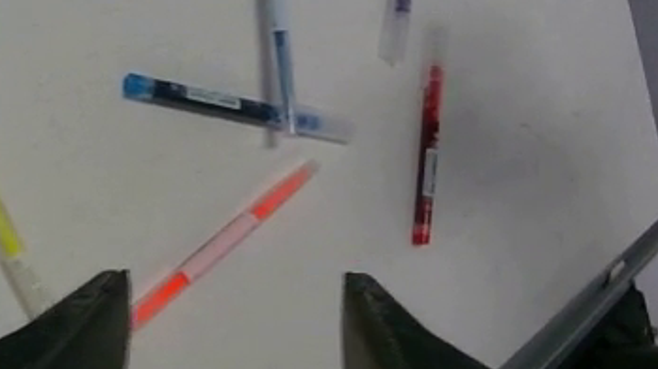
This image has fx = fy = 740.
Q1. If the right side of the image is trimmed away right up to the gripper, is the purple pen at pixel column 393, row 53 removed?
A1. yes

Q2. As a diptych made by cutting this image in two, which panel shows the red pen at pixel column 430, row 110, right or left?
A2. right

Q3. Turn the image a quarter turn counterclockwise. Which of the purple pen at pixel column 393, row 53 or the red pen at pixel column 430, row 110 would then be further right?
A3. the red pen

